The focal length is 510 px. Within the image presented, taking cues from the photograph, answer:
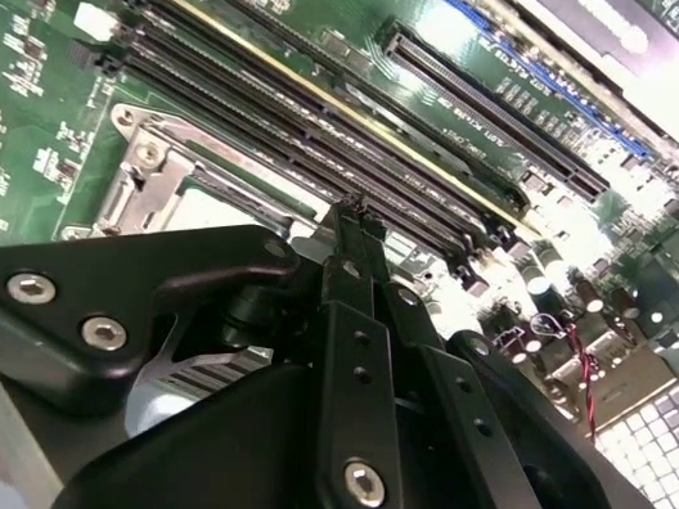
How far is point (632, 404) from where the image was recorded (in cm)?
19.8

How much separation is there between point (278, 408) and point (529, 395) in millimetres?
58

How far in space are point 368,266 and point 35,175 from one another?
0.130 meters

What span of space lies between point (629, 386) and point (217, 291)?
0.177 meters

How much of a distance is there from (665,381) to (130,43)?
0.216m

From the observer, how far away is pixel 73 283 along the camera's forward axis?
7.5cm

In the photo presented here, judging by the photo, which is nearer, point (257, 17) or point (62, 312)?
point (62, 312)

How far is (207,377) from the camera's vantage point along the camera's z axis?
23.2 cm

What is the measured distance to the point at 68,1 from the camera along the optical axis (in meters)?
0.146

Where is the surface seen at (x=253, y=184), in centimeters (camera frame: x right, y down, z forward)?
(-3.0, -2.5, 17.9)

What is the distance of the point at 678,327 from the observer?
7.49 inches

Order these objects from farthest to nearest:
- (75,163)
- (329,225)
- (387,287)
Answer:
(75,163)
(329,225)
(387,287)

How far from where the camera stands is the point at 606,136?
17.4 cm

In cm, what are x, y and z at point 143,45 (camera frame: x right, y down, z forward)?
(-5.9, -6.2, 14.9)

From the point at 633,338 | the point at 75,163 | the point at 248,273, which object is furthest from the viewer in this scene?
the point at 633,338

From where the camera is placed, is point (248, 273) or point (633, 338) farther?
point (633, 338)

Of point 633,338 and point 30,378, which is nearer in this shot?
point 30,378

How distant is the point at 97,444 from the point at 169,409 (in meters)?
0.185

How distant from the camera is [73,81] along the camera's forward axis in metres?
0.159

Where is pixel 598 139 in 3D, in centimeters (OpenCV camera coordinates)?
(8.6, -3.8, 17.4)

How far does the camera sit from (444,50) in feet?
0.516

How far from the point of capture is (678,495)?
0.568ft
